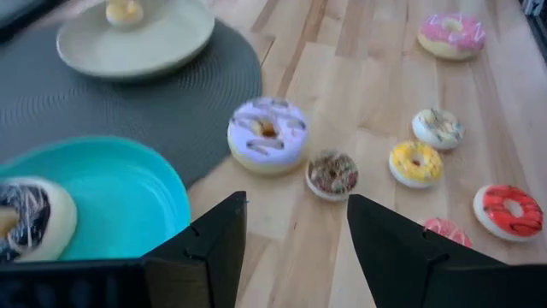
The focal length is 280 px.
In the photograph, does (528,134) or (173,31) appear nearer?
(528,134)

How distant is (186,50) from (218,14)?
4.20 inches

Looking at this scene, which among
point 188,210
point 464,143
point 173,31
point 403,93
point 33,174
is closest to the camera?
point 188,210

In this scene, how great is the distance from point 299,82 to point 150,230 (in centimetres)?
23.2

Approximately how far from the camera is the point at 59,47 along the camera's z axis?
1.092ft

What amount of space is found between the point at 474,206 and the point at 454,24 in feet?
0.87

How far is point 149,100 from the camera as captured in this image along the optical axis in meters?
0.32

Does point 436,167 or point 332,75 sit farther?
point 332,75

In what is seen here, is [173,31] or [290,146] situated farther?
[173,31]

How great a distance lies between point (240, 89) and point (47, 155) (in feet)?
0.66

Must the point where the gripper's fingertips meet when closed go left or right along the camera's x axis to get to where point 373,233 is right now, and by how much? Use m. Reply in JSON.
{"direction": "right", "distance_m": 0.020}

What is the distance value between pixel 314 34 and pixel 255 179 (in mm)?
255

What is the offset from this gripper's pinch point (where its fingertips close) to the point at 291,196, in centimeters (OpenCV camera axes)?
(0.4, 1.7, 14.3)

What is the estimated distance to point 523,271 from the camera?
42 mm

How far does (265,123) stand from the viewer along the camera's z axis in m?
0.27

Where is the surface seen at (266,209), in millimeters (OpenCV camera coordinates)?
(-9, 46, 245)

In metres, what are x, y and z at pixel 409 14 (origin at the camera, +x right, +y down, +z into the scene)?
(0.216, -0.230, 0.441)

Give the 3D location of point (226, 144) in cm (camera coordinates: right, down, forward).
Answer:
(-5.0, -1.3, 28.5)

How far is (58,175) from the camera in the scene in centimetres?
24.9

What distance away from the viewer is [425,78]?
1.149ft

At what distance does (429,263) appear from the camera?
61mm

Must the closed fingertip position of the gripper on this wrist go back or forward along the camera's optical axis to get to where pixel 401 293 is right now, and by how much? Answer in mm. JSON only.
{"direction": "back", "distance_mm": 38}

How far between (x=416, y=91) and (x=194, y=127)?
26.6 centimetres

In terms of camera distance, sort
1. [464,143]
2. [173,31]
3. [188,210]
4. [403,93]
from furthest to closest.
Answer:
[173,31] > [403,93] > [464,143] > [188,210]

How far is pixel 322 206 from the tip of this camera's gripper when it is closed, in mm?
144

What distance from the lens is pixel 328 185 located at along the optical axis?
24.0 centimetres

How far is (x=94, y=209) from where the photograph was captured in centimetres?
23.7
